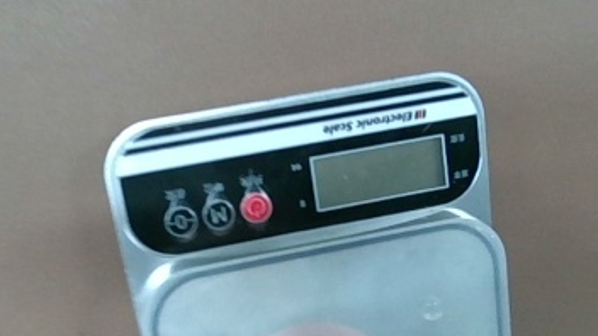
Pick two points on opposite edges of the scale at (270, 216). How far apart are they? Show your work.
True span ≈ 14.8 cm
Edge pixels: (135, 306), (503, 251)
Apparent span = √((503 − 135)² + (306 − 251)²) = 372 px
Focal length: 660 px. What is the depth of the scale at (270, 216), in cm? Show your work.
Distance from the camera = focal length × true span / apparent span = 660 × 14.8 / 372 = 26.3 cm
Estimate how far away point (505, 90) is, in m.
0.28
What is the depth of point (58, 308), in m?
0.27
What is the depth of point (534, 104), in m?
0.28
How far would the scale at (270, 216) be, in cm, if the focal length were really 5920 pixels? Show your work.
Distance from the camera = focal length × true span / apparent span = 5920 × 14.8 / 372 = 235.5 cm
